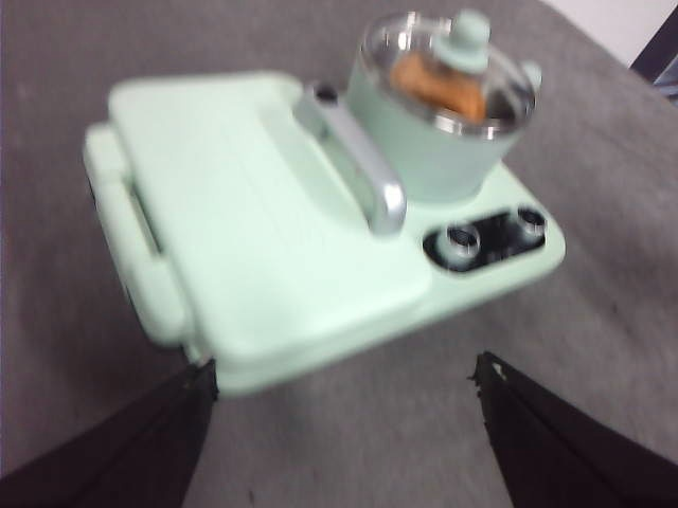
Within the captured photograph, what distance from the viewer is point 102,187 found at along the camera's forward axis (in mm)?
328

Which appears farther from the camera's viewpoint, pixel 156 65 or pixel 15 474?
pixel 156 65

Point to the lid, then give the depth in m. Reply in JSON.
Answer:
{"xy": [450, 69], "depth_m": 0.396}

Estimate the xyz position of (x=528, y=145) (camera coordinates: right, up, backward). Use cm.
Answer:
(23.9, 14.5, -63.9)

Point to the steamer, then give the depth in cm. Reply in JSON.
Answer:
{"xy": [434, 143], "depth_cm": 36.9}

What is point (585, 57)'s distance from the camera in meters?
0.859

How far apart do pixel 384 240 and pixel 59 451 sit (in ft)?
0.899

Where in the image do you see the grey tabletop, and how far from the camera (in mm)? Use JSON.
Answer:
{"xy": [593, 266], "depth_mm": 527}

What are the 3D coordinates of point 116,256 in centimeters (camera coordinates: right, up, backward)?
(-15.5, -0.1, -32.4)

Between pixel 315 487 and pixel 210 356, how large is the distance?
11.8 cm

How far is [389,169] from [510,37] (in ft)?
2.079

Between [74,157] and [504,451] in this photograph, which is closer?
[504,451]

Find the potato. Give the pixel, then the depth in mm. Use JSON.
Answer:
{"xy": [440, 87], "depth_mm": 397}

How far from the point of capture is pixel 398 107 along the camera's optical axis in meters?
0.362

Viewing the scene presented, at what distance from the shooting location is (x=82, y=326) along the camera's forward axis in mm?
339

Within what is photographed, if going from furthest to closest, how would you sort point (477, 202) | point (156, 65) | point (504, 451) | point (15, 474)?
point (156, 65) → point (477, 202) → point (504, 451) → point (15, 474)

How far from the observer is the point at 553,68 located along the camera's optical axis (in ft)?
2.610

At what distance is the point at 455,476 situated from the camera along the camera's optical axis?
13.70 inches

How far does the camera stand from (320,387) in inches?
14.16

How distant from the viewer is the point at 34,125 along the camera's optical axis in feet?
1.426

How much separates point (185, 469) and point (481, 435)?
1.033 feet
